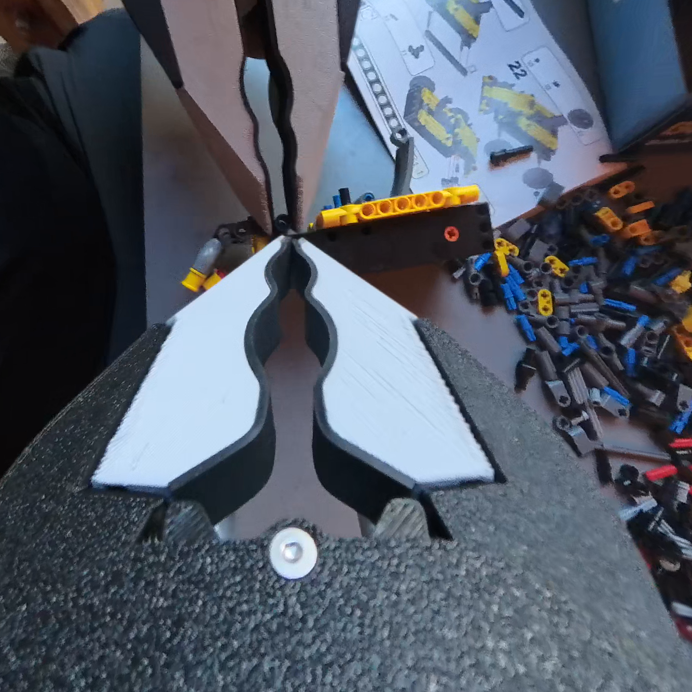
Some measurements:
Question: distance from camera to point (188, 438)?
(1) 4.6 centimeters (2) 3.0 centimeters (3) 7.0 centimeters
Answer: 3

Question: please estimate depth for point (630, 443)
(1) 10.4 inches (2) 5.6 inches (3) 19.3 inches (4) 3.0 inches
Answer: 1

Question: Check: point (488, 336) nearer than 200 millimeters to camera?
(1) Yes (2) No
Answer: 2

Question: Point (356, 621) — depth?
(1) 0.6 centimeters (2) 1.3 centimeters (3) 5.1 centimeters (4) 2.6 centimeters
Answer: 3

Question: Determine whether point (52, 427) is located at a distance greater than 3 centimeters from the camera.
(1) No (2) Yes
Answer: 2

